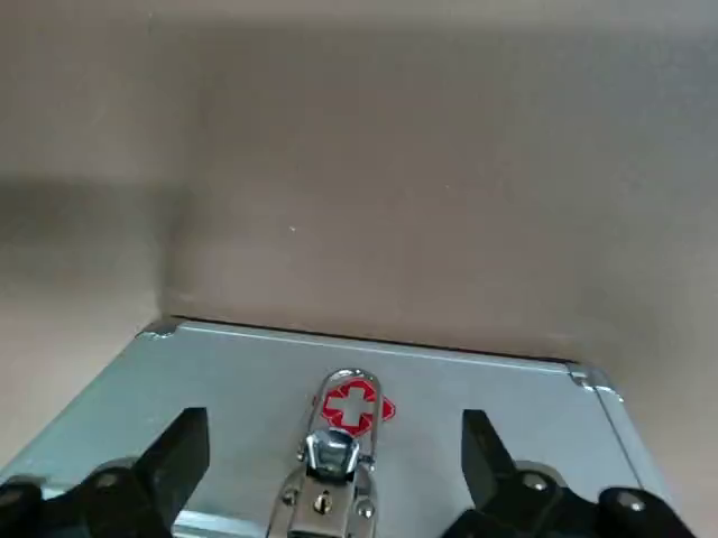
For the log: distance between point (659, 360) and point (605, 70) (m)? Round it.
=> 0.15 metres
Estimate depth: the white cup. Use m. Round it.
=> not in the image
Is point (206, 430) farther from the camera than point (456, 111), or is it the other way around?
=> point (456, 111)
Estimate depth: the latch. Use m. Round it.
=> 0.15 metres
